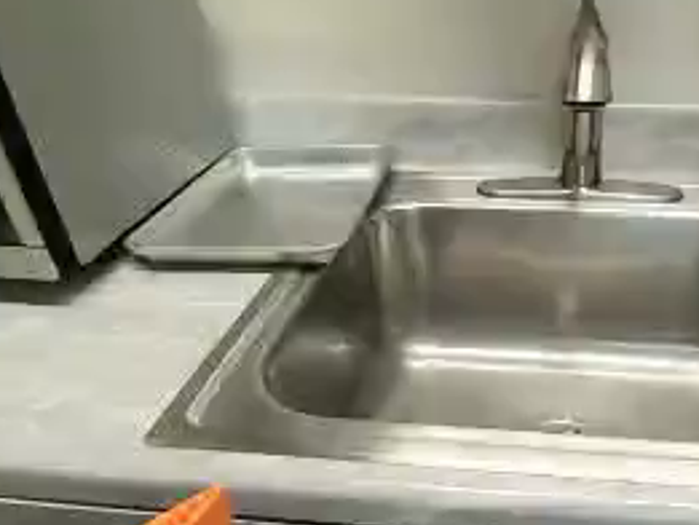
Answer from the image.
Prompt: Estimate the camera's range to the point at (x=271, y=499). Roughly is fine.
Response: 17in

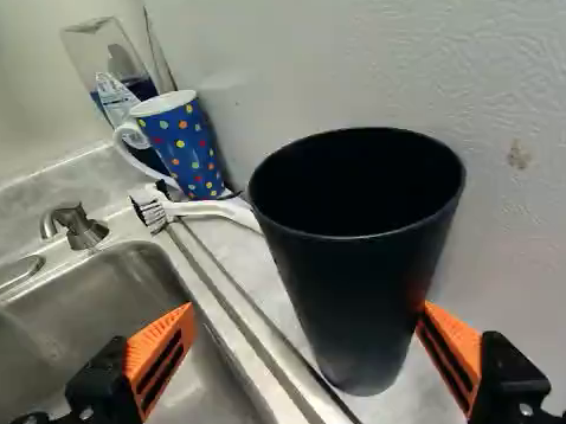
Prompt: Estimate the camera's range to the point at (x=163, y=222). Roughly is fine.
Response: 16in

